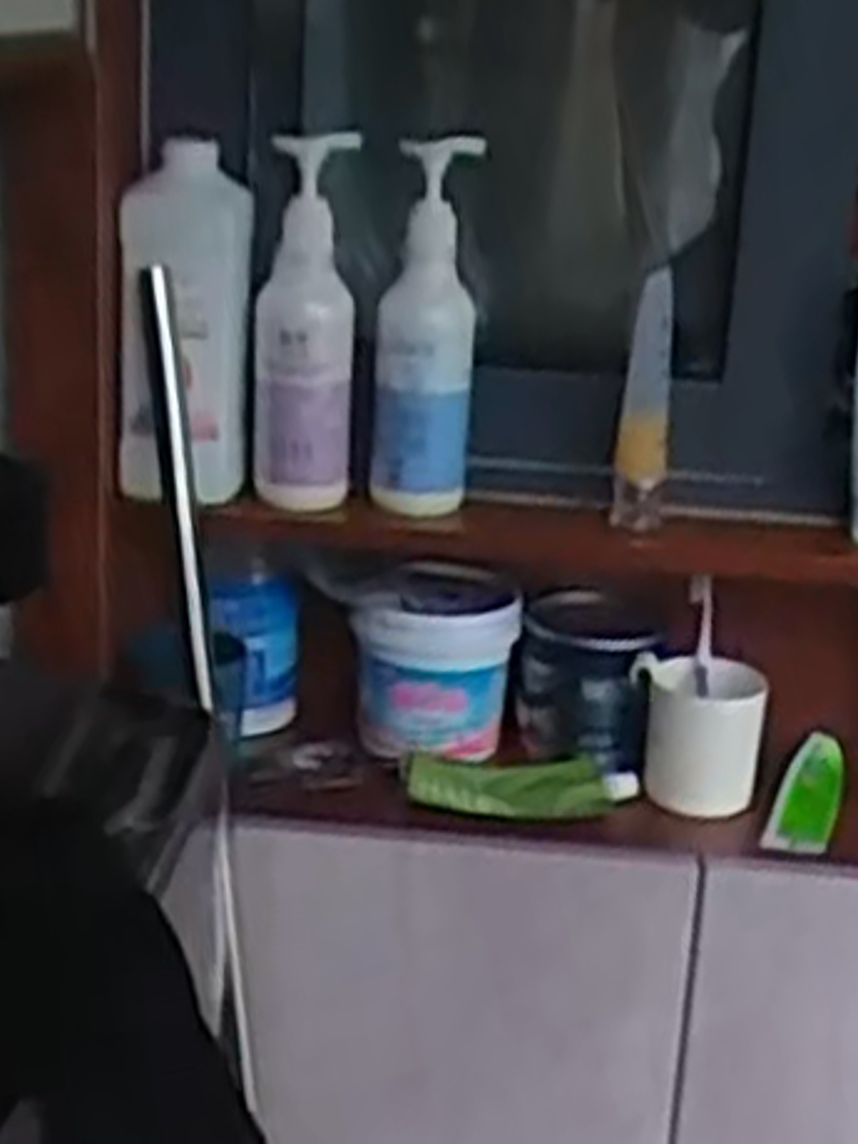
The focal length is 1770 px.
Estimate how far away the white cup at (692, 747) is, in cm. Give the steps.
Opposite edges: (699, 658), (699, 820)
Physical size ~ 11.9 cm
Size in pixels = 820 - 658 = 162 px
Distance = focal length * physical size / size in pixels = 1770 * 11.9 / 162 = 130.0 cm
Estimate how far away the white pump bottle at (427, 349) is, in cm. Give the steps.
Opposite edges: (439, 138), (415, 519)
Physical size ~ 25.5 cm
Size in pixels = sqrt((439 - 415)**2 + (519 - 138)**2) = 382 px
Distance = focal length * physical size / size in pixels = 1770 * 25.5 / 382 = 118.2 cm
